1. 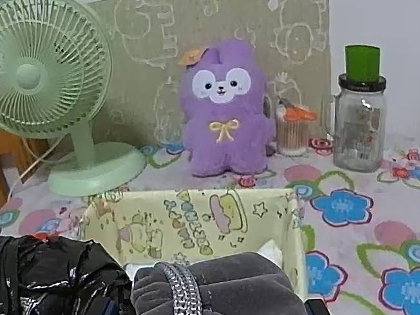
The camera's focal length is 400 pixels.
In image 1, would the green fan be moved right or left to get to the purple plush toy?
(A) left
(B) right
(B) right
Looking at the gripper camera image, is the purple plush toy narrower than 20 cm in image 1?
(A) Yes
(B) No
(A) Yes
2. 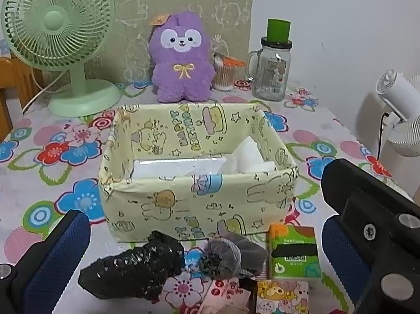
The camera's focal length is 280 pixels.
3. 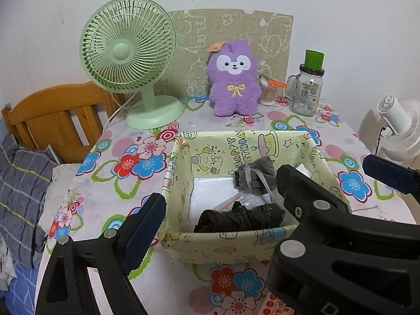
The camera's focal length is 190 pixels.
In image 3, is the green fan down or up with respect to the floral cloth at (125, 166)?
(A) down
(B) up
(B) up
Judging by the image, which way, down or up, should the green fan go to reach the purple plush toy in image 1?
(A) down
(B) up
(A) down
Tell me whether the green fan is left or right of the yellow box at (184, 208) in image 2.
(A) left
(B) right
(A) left
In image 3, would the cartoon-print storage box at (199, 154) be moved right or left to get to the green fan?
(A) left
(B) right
(A) left
